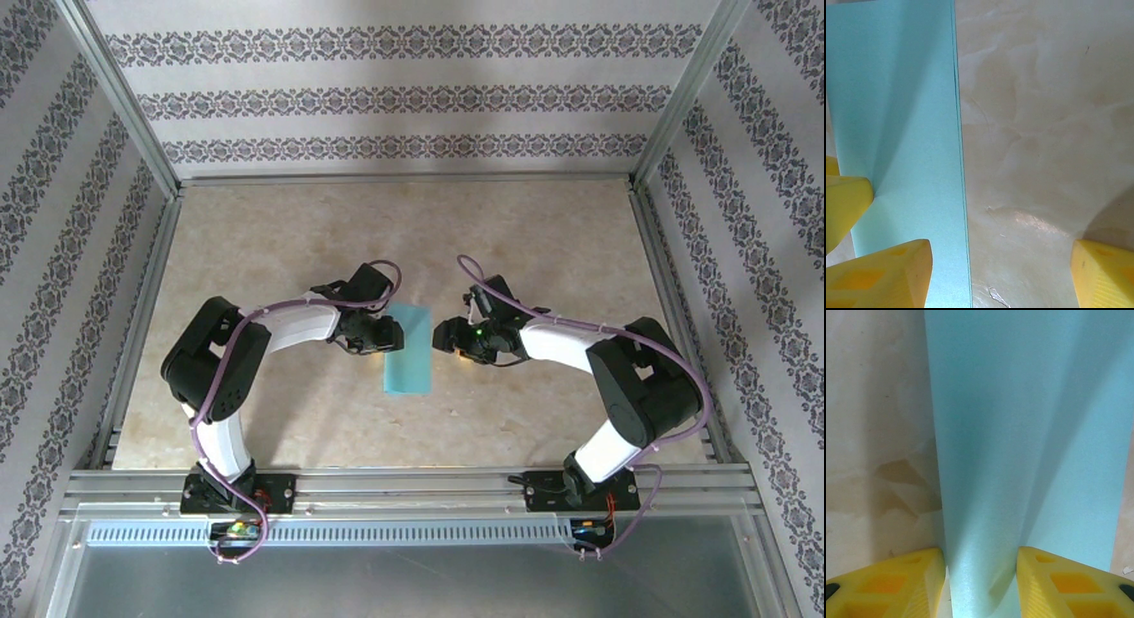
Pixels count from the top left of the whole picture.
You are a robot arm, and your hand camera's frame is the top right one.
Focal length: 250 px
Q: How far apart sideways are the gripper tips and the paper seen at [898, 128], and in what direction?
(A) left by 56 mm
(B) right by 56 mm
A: A
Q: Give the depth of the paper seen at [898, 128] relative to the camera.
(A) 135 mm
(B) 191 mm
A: A
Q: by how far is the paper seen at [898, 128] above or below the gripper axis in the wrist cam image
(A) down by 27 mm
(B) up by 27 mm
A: B
